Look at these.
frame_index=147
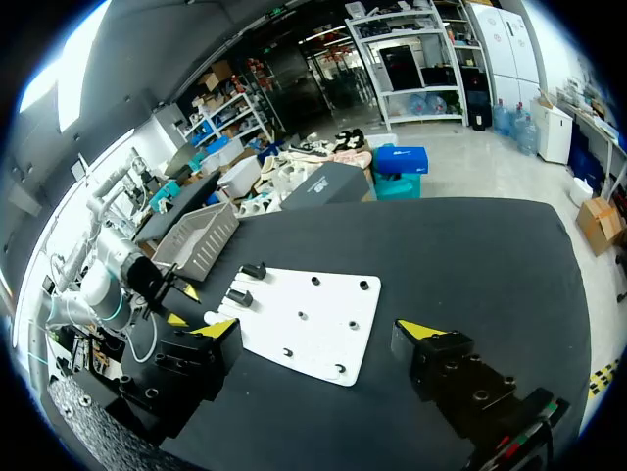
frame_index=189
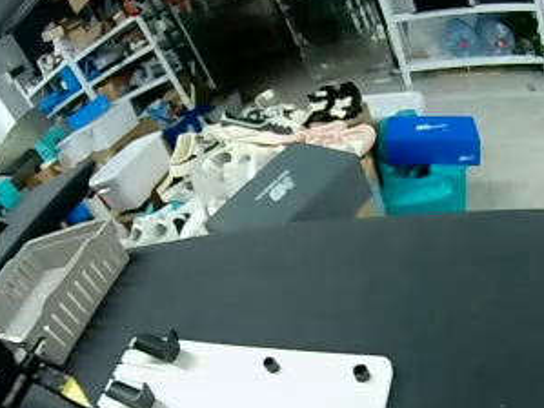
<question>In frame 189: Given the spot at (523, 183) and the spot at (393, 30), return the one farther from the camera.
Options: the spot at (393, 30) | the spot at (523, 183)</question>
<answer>the spot at (393, 30)</answer>
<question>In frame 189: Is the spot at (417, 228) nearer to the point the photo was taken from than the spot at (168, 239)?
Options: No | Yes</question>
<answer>Yes</answer>
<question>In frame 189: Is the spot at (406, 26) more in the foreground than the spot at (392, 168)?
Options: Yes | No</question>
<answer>No</answer>
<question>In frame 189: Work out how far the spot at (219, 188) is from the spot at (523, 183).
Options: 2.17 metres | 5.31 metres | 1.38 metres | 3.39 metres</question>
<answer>1.38 metres</answer>
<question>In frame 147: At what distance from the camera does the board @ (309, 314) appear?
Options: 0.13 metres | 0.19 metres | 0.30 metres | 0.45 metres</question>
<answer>0.30 metres</answer>
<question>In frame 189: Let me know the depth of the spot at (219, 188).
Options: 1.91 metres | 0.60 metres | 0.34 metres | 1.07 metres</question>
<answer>1.07 metres</answer>
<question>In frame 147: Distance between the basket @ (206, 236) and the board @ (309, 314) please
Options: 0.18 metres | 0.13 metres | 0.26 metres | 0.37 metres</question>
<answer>0.37 metres</answer>
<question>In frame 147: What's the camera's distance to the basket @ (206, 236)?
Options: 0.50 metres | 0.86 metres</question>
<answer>0.50 metres</answer>
